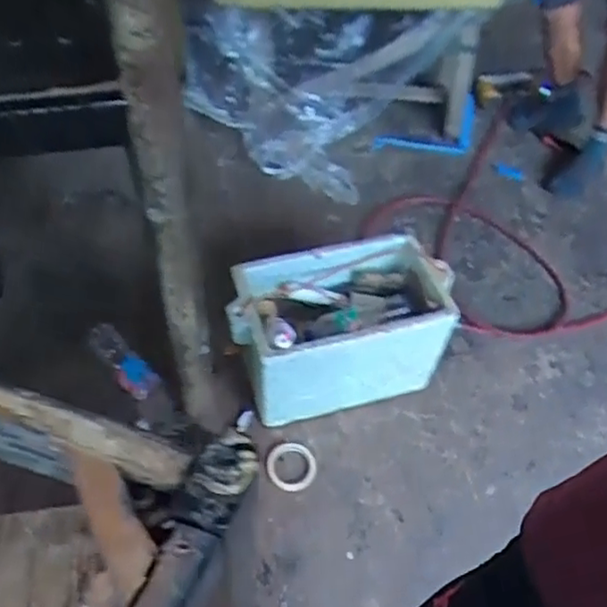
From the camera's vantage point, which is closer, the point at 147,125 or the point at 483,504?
the point at 147,125

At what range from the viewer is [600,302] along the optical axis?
165.1 cm

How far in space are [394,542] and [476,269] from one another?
715 millimetres

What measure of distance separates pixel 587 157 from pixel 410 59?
0.612 metres

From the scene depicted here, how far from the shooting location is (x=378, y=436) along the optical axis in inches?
54.71

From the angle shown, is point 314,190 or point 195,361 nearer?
point 195,361

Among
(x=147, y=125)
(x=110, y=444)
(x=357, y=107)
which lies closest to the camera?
(x=110, y=444)

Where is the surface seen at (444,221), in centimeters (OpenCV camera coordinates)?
(38.9, -22.5, 178.9)

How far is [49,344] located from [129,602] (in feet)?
4.253

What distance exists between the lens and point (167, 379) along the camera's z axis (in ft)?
4.526

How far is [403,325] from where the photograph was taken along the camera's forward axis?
1.234 meters

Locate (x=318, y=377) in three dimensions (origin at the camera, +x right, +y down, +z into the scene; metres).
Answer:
(0.029, 0.144, 1.272)

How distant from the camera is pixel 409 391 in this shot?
4.693 ft

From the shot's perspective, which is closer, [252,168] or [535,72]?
[252,168]

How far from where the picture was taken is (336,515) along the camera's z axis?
1299mm

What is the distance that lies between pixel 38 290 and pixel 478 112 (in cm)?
139.2

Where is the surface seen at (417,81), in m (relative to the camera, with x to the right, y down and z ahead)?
(0.335, -0.654, 1.915)

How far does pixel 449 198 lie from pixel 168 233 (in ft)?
3.460

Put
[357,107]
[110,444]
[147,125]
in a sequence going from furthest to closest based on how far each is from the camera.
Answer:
1. [357,107]
2. [147,125]
3. [110,444]

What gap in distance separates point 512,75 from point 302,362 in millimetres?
1386

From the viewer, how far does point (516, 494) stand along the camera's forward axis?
52.04 inches

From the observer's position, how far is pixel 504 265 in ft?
5.493

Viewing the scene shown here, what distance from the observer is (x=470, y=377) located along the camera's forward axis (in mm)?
1494
